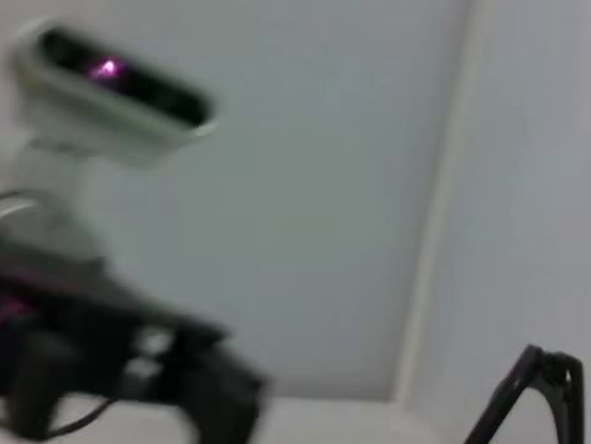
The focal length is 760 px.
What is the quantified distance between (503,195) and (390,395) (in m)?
0.235

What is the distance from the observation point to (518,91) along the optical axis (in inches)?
26.00

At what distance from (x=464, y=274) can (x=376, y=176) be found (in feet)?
0.403

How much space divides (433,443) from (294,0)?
1.342ft

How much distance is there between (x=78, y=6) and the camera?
64.3 centimetres

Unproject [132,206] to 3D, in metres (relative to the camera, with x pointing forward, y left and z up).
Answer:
(0.682, 0.147, 0.014)

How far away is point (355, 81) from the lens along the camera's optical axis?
2.336ft

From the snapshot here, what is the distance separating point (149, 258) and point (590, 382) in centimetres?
37.7

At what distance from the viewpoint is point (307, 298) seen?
0.729 m

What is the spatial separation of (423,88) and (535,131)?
13.3cm

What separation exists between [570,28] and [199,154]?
1.076 ft

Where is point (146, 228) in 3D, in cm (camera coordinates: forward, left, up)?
(68.8, 13.6, -0.6)

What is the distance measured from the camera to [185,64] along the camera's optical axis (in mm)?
673

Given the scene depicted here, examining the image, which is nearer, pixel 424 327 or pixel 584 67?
pixel 584 67

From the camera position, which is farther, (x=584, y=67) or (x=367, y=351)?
(x=367, y=351)

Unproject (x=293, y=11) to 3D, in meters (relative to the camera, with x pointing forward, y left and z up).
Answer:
(0.686, 0.002, 0.191)

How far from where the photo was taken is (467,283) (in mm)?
692

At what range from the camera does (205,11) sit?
0.667 metres

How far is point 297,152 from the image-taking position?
70.9cm

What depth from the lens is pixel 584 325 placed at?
553 millimetres
